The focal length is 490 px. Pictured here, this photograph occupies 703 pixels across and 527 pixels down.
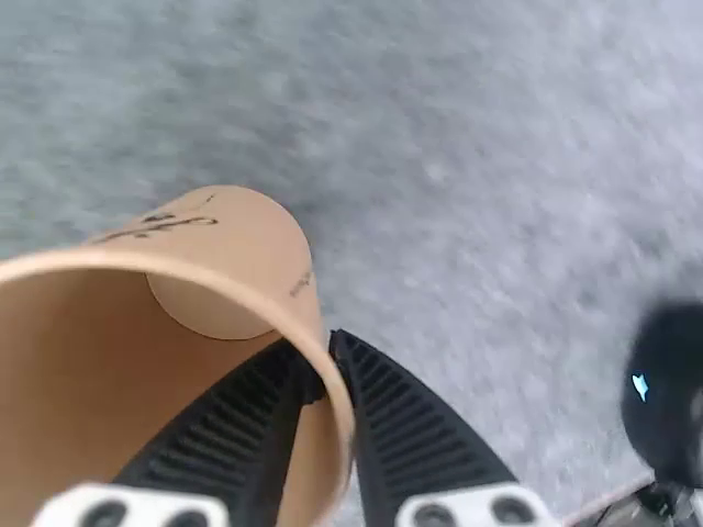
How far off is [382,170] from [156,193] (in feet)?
0.249

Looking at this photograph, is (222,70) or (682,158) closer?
(222,70)

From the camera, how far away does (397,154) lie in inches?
6.88

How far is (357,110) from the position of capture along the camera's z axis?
17.0 centimetres

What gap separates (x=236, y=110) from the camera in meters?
0.162

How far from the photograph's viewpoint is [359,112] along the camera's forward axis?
0.557ft

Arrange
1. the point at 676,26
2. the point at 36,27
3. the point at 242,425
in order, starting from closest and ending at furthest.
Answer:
1. the point at 242,425
2. the point at 36,27
3. the point at 676,26

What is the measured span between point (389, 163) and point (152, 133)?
3.09 inches

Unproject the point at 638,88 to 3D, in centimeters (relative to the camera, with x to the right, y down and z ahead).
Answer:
(10.4, -6.7, 18.8)

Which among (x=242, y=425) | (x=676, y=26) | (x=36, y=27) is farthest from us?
(x=676, y=26)

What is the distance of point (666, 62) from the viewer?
188 mm

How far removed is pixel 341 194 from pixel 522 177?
69mm

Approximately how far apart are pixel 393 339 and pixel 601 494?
13.0 cm

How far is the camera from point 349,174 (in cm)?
17.3

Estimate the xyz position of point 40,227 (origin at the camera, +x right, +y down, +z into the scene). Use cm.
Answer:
(-10.1, -1.2, 15.7)

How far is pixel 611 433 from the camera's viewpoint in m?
0.221

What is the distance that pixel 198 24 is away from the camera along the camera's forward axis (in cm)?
15.6

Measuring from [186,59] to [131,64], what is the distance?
0.017 m

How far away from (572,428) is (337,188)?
0.147 meters

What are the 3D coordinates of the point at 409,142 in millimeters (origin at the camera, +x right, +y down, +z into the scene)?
(17, -43, 175)

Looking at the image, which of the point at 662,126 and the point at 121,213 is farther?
the point at 662,126

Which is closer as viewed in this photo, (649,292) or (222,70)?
(222,70)

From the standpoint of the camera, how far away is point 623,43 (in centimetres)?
18.4
